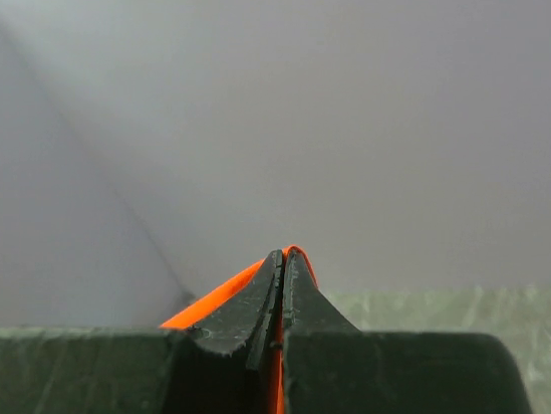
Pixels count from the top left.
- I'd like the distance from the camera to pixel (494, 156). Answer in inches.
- About 24.1in
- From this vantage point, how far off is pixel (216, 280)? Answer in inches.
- About 44.2in
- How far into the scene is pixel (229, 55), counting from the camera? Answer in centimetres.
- About 70.3cm
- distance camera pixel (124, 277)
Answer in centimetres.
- About 105.3cm
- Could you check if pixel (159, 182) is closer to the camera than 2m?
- Yes
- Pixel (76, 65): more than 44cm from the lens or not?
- Yes
